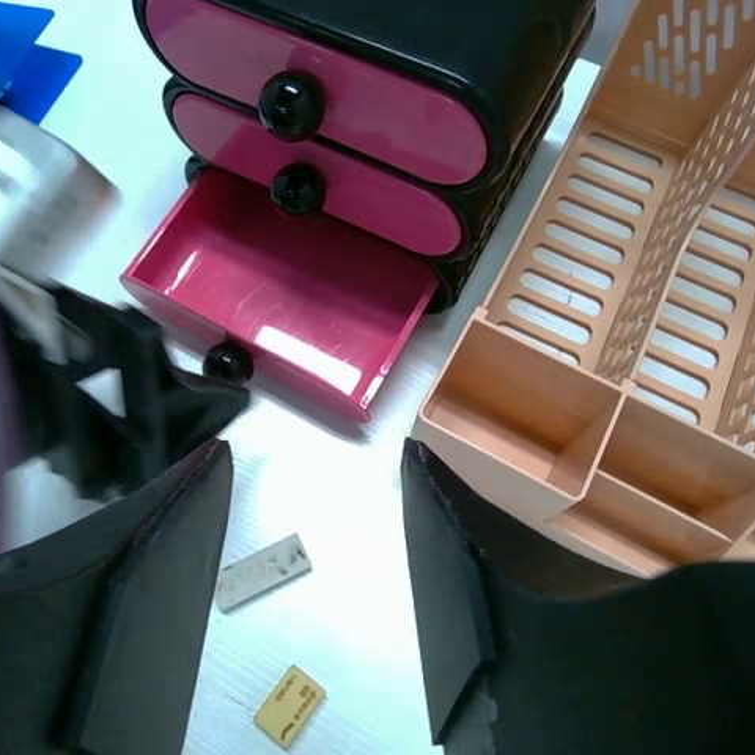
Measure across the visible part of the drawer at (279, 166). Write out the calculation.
True span ≈ 17.9 cm
Edges: (172, 123), (459, 240)
Apparent span = √((459 − 172)² + (240 − 123)²) = 310 px
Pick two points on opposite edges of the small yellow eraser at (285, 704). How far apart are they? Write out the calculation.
True span ≈ 2.3 cm
Edges: (270, 693), (307, 720)
Apparent span = √((307 − 270)² + (720 − 693)²) = 46 px
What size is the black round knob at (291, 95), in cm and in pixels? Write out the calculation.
True span ≈ 2.9 cm
Edges: (291, 71), (291, 140)
Apparent span = 140 − 71 = 69 px
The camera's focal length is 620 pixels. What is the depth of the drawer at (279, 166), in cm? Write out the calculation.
Depth = focal length × true span / apparent span = 620 × 17.9 / 310 = 35.8 cm
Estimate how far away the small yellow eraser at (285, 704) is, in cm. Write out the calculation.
Depth = focal length × true span / apparent span = 620 × 2.3 / 46 = 31.0 cm
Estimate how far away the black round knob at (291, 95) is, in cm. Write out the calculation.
Depth = focal length × true span / apparent span = 620 × 2.9 / 69 = 26.1 cm
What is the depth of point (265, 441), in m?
0.375
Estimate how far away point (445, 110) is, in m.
0.262
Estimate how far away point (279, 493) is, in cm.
36.2
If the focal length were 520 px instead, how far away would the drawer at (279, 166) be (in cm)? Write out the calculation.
Depth = focal length × true span / apparent span = 520 × 17.9 / 310 = 30.0 cm
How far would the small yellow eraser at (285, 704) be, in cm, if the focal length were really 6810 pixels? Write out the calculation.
Depth = focal length × true span / apparent span = 6810 × 2.3 / 46 = 340.5 cm
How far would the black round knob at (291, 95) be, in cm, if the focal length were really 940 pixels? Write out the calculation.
Depth = focal length × true span / apparent span = 940 × 2.9 / 69 = 39.5 cm
